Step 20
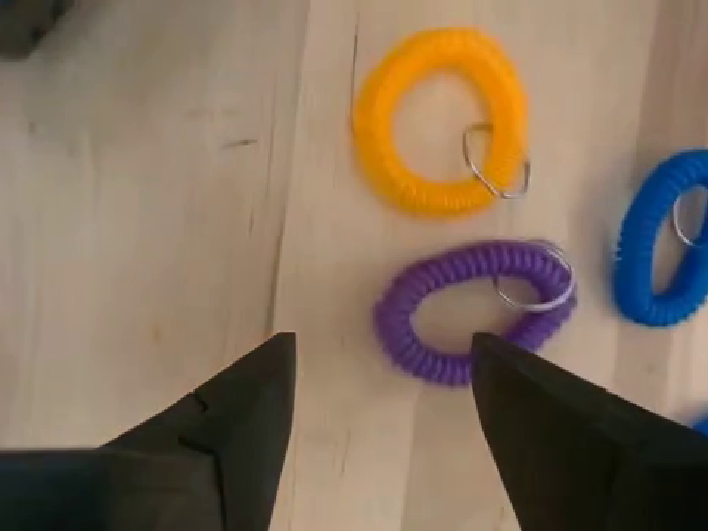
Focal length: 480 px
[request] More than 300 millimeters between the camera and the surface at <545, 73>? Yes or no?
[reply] No
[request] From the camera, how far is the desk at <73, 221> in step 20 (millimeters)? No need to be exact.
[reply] Approximately 116 millimeters
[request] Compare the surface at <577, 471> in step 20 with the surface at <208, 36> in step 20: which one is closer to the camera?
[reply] The surface at <577, 471> in step 20
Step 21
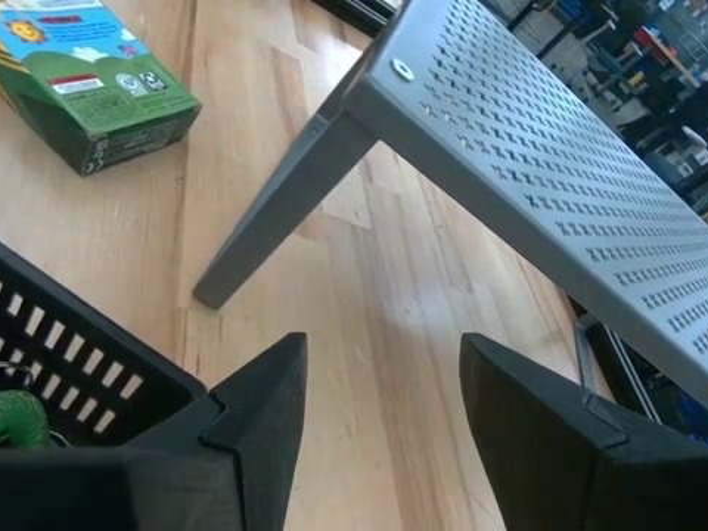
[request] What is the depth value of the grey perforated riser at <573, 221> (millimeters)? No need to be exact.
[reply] Approximately 182 millimeters
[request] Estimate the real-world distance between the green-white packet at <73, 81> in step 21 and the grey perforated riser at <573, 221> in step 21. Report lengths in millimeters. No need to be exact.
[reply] Approximately 225 millimeters
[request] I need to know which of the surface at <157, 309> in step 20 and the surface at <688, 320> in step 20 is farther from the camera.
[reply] The surface at <688, 320> in step 20
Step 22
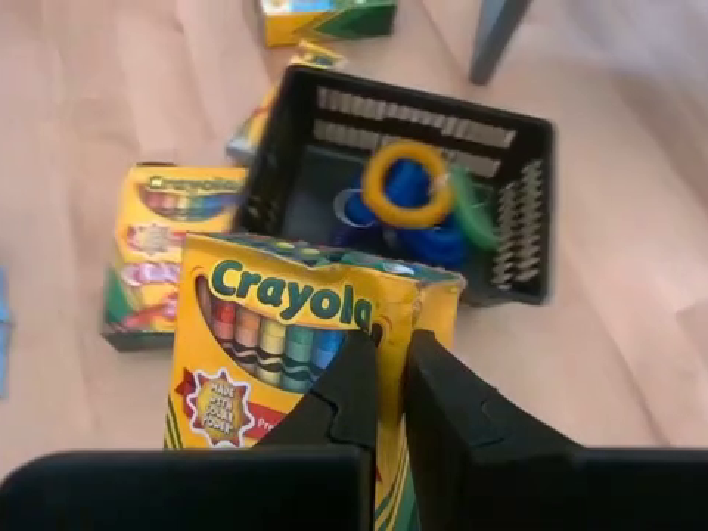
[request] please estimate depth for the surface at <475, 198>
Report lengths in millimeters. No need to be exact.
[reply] Approximately 302 millimeters
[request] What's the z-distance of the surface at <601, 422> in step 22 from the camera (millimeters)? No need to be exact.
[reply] Approximately 258 millimeters
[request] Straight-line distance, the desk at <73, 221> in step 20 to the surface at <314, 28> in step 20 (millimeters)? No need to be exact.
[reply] Approximately 79 millimeters
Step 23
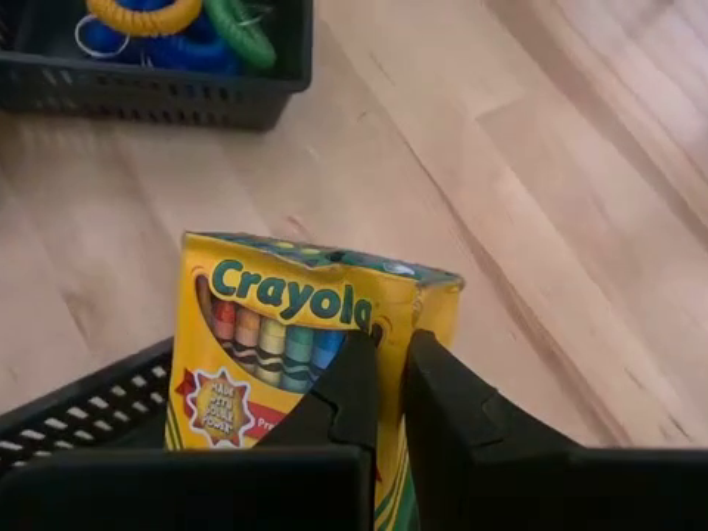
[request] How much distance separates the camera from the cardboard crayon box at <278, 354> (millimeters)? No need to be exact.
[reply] Approximately 117 millimeters
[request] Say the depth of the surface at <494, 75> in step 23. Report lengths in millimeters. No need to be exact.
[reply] Approximately 294 millimeters
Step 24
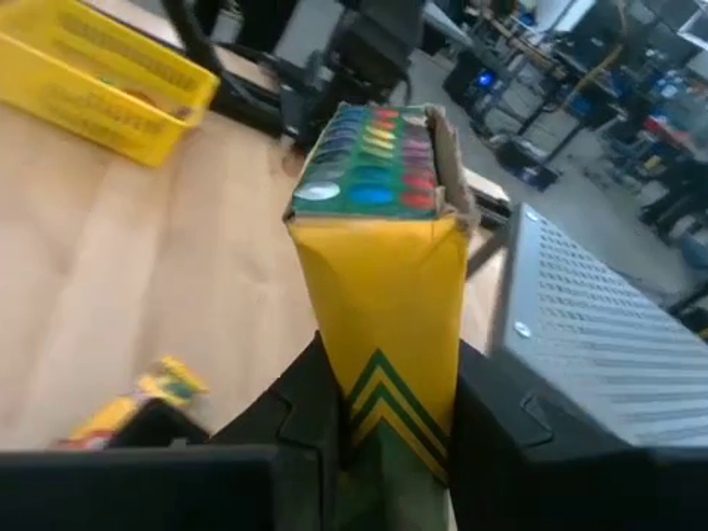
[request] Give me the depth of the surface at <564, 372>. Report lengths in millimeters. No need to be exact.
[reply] Approximately 240 millimeters
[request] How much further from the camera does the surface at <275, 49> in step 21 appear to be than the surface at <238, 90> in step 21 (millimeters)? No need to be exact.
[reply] Approximately 66 millimeters
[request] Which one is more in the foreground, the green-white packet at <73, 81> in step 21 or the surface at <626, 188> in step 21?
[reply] The green-white packet at <73, 81> in step 21
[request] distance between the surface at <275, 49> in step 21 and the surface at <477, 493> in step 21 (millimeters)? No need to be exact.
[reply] Approximately 366 millimeters
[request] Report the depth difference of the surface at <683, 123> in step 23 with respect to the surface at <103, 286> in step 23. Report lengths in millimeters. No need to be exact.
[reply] Approximately 106 millimeters
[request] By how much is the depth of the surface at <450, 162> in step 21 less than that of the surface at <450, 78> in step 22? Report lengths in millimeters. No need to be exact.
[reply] 199 millimeters
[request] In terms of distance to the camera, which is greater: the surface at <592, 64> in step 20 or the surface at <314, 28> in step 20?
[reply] The surface at <592, 64> in step 20
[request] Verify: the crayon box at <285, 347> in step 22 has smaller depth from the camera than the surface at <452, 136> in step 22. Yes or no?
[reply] Yes
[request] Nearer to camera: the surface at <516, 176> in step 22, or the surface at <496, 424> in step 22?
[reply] The surface at <496, 424> in step 22
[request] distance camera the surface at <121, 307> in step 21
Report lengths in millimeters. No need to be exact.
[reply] Approximately 202 millimeters
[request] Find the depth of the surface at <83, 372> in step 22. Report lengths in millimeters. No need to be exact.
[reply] Approximately 244 millimeters
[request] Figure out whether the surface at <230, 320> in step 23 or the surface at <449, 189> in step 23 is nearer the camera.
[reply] The surface at <230, 320> in step 23
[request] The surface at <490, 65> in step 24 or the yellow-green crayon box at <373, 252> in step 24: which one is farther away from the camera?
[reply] The surface at <490, 65> in step 24
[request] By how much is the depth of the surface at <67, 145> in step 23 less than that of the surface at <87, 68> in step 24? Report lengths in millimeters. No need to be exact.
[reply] 207 millimeters
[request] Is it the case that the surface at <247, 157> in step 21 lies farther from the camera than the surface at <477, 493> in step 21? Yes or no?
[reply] Yes
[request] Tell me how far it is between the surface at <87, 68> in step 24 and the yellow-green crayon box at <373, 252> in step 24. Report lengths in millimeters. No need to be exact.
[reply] Approximately 475 millimeters
